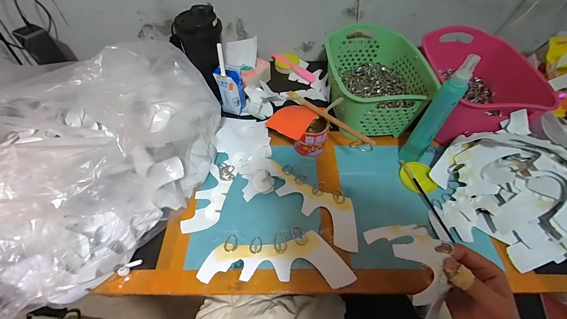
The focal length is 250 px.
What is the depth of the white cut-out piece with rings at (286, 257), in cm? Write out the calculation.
Opposite edges: (197, 271), (356, 277)
Actual span parallel to the image plane ≈ 24.8 cm
Span in pixels = √((356 − 197)² + (277 − 271)²) = 159 px
Depth = focal length × actual span / span in pixels = 250 × 24.8 / 159 = 39.0 cm
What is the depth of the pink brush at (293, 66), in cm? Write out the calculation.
Opposite edges: (272, 53), (315, 81)
Actual span parallel to the image plane ≈ 13.6 cm
Span in pixels = √((315 − 272)² + (81 − 53)²) = 51 px
Depth = focal length × actual span / span in pixels = 250 × 13.6 / 51 = 66.7 cm
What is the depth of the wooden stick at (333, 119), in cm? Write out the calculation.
Opposite edges: (287, 92), (374, 145)
Actual span parallel to the image plane ≈ 18.6 cm
Span in pixels = √((374 − 287)² + (145 − 92)²) = 102 px
Depth = focal length × actual span / span in pixels = 250 × 18.6 / 102 = 45.6 cm
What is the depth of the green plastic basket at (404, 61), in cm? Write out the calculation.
Opposite edges: (328, 79), (438, 80)
Actual span parallel to the image plane ≈ 24.8 cm
Span in pixels = √((438 − 328)² + (80 − 79)²) = 110 px
Depth = focal length × actual span / span in pixels = 250 × 24.8 / 110 = 56.4 cm
